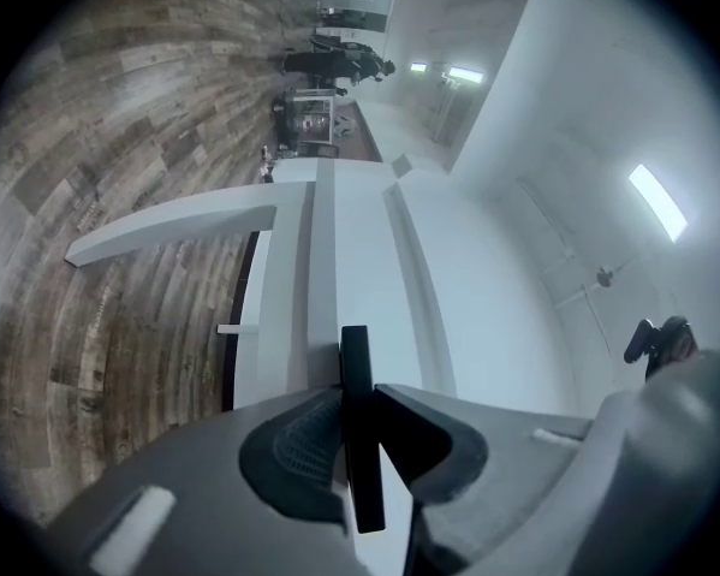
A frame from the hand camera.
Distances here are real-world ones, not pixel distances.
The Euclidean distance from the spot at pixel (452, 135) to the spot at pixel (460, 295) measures 3.3 m.
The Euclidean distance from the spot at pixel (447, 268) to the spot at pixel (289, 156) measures 2.0 m.
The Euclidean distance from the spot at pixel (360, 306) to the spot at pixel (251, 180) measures 1.4 m.
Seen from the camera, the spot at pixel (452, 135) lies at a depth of 2.6 m.
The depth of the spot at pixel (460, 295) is 1.2 m.
